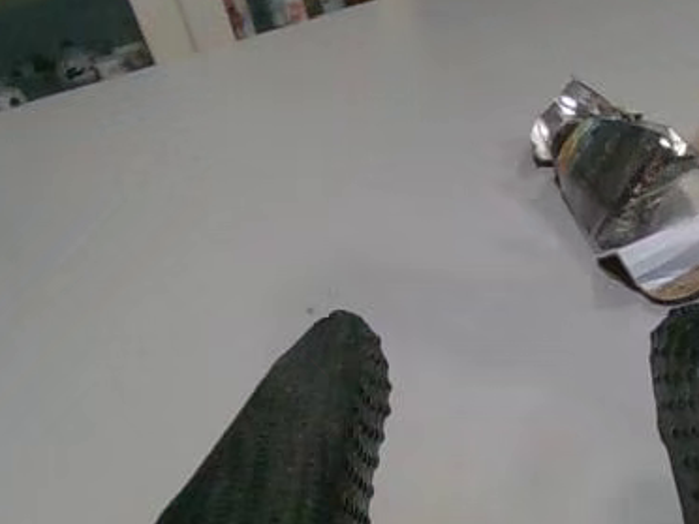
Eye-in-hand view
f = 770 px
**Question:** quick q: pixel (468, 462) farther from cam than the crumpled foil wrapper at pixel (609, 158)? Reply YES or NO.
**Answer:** NO

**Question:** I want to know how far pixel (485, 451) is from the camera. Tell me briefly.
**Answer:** Around 9 in.

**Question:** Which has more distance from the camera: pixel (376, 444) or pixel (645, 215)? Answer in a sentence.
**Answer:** Pixel (645, 215) is more distant.

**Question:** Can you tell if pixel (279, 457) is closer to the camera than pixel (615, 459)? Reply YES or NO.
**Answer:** YES

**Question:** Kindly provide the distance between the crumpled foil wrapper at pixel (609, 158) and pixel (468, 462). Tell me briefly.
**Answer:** Close to 6 in.

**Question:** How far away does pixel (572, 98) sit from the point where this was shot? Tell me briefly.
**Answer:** Maybe 15 in.

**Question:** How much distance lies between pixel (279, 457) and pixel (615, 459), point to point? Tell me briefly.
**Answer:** Roughly 7 in in a straight line.

